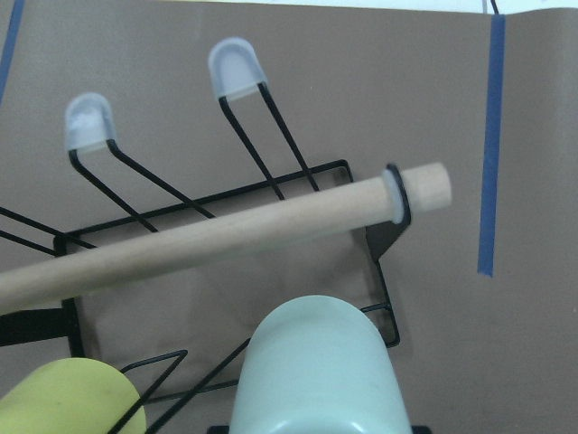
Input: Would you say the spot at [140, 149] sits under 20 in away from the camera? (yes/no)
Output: yes
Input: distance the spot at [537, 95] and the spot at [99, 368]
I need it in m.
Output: about 0.340 m
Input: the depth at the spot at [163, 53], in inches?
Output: about 13.7 in
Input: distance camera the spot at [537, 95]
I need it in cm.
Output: about 30.6 cm
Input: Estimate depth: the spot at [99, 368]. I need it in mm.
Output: about 226 mm
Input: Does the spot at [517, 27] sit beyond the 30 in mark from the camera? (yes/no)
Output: no
